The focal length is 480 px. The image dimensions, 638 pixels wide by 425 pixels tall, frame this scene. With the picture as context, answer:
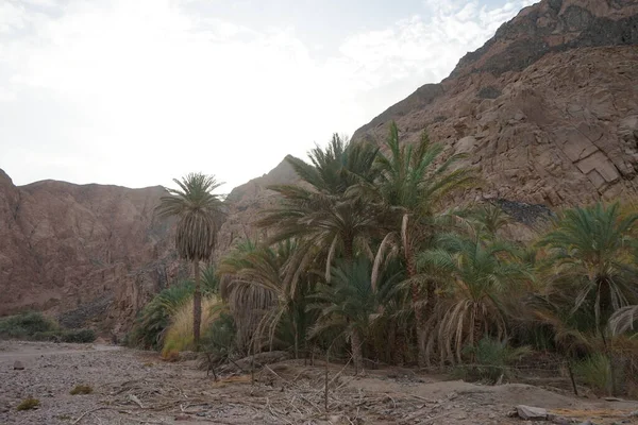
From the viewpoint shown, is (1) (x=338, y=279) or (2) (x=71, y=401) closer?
(2) (x=71, y=401)

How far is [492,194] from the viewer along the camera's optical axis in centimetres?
3462

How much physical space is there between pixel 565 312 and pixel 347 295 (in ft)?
19.8

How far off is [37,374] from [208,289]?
1399 cm

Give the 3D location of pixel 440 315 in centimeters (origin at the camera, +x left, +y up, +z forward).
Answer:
(-326, -275, 1281)

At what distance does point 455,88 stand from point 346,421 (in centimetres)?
7528

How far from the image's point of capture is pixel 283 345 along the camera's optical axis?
52.3ft

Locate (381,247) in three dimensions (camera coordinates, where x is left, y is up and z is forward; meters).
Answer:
(-1.59, -0.88, 12.20)

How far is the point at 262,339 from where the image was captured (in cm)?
1614

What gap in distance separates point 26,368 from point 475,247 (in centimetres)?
1575

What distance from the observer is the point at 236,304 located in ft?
57.0

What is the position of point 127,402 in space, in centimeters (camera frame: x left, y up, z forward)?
(363, -359, 903)

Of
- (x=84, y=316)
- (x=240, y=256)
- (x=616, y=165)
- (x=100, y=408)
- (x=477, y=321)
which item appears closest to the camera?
(x=100, y=408)

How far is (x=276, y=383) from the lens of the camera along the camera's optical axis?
11.6 m

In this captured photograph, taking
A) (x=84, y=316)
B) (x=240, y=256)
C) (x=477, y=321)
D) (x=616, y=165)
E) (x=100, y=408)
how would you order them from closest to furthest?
(x=100, y=408) < (x=477, y=321) < (x=240, y=256) < (x=616, y=165) < (x=84, y=316)

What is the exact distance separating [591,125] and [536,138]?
465cm

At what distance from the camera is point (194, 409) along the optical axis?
8.28 metres

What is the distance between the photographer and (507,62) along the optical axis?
70625 millimetres

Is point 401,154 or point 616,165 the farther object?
point 616,165

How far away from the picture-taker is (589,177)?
35000mm

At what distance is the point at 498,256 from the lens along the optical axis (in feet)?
49.9

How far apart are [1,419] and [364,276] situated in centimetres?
853
